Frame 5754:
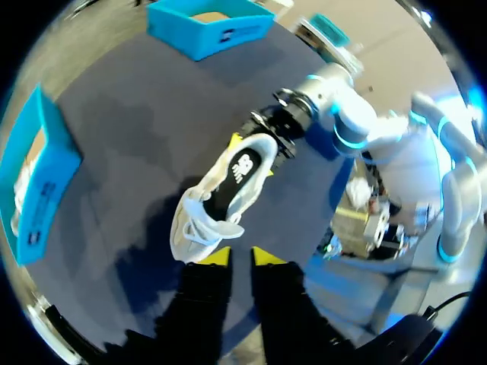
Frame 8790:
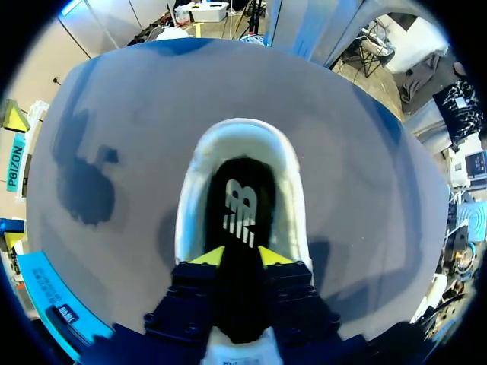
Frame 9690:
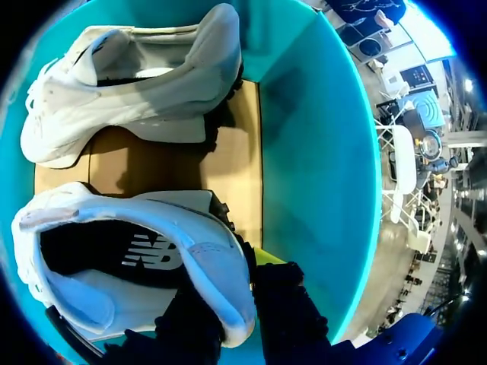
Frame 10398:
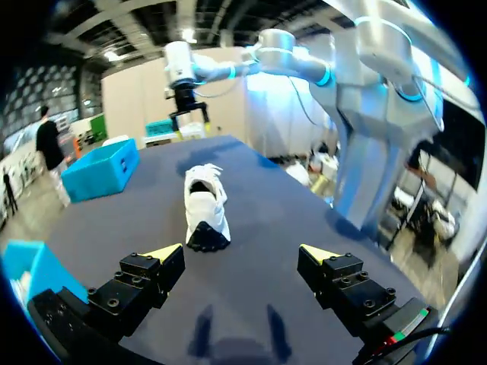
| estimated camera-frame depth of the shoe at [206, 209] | 26.1 cm. |
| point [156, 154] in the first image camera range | 30.8 cm. |
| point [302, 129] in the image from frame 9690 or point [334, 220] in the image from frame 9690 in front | Point [334, 220] in the image from frame 9690. |
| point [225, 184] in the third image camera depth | 17.5 cm. |
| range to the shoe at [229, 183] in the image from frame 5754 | 32.2 cm. |
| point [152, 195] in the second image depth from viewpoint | 18.0 cm. |
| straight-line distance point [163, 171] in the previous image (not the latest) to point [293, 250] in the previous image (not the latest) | 15.0 cm. |
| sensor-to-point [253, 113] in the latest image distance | 223.3 cm. |
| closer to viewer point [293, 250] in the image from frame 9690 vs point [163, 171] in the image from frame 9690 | Point [293, 250] in the image from frame 9690. |
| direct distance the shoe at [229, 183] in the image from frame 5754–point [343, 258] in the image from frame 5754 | 73.2 cm. |
